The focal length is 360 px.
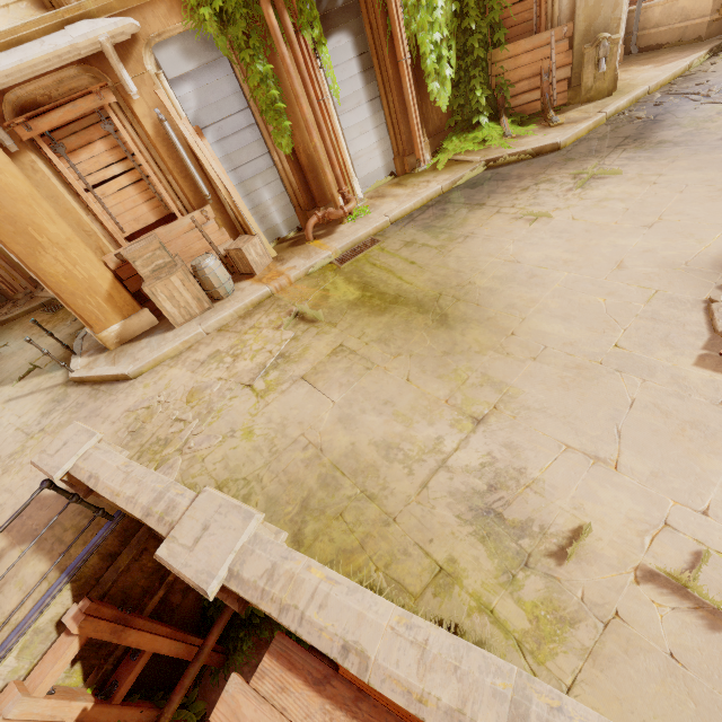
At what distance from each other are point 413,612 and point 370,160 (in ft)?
30.3

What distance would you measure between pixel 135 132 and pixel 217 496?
22.9ft

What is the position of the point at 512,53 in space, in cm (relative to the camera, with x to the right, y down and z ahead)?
(363, -736, 864)

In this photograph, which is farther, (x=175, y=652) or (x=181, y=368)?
(x=181, y=368)

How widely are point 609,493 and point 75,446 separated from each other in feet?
16.5

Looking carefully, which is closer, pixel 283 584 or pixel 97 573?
pixel 283 584

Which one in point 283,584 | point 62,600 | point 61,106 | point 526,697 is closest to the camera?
point 526,697

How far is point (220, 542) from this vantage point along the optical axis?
7.91 ft

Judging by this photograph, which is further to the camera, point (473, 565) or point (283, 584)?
point (473, 565)

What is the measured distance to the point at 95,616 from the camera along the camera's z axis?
12.5 ft

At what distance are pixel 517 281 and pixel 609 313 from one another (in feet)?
4.27

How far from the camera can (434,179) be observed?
846 centimetres

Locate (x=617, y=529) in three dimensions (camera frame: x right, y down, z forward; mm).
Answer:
(1983, 1303, 2789)

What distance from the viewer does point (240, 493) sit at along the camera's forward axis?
412 cm

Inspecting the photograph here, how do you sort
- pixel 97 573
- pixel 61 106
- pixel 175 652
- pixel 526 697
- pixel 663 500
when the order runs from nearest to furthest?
pixel 526 697, pixel 663 500, pixel 97 573, pixel 175 652, pixel 61 106

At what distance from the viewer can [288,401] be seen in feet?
16.3

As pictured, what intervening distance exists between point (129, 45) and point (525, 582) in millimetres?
8895

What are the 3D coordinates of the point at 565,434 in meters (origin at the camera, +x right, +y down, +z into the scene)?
(1.95, 0.70, 3.43)

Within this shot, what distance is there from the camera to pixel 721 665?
2.16 m

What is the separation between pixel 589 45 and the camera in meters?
8.16

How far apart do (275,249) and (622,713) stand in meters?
8.65

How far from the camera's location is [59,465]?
3.54 m

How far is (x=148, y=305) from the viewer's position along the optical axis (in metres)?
7.63
